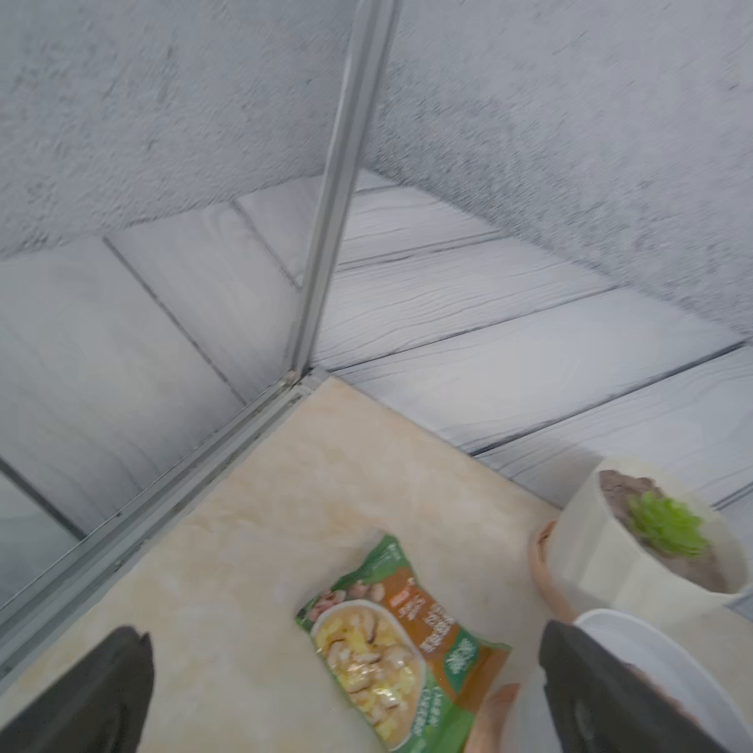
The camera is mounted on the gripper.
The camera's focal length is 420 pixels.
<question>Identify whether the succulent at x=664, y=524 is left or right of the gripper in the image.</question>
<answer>right</answer>
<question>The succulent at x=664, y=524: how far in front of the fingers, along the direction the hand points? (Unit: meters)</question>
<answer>roughly 0.239 meters</answer>
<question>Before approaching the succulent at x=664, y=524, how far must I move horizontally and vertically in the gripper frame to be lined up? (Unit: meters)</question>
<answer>0.309 meters to the right, 0.187 meters down</answer>
